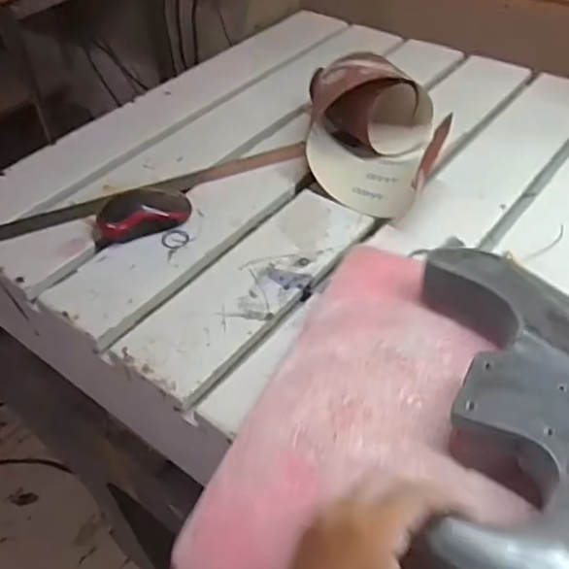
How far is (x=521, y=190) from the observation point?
654 millimetres

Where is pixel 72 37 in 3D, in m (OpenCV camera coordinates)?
(-0.550, -0.641, 1.568)

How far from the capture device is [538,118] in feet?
2.49

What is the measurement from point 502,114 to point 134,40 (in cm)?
120.5

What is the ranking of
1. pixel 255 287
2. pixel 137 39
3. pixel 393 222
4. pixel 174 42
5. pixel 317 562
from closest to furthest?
pixel 317 562
pixel 255 287
pixel 393 222
pixel 174 42
pixel 137 39

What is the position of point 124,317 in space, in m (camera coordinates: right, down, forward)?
(-0.143, 0.029, 0.540)

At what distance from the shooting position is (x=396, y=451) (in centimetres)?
42.8

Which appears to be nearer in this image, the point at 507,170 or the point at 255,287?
the point at 255,287

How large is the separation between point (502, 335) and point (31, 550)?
1.12 meters

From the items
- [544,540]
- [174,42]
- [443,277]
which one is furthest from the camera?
[174,42]

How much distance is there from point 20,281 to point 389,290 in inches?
13.64

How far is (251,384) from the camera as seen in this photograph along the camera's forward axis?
487 millimetres

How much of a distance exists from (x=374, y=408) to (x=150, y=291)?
0.23 m

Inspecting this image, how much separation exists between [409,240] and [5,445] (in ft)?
3.74

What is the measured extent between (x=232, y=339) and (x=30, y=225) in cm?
26.7

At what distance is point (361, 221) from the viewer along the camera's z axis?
625 mm

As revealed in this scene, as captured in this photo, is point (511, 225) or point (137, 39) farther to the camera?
point (137, 39)

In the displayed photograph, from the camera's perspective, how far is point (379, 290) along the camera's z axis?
1.775ft

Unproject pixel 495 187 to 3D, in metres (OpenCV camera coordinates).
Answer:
(0.230, -0.105, 0.658)

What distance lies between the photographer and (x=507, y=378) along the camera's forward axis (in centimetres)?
42.2

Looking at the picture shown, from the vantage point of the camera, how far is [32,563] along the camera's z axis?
46.99 inches

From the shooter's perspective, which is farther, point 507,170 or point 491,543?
point 507,170

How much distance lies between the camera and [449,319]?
506mm
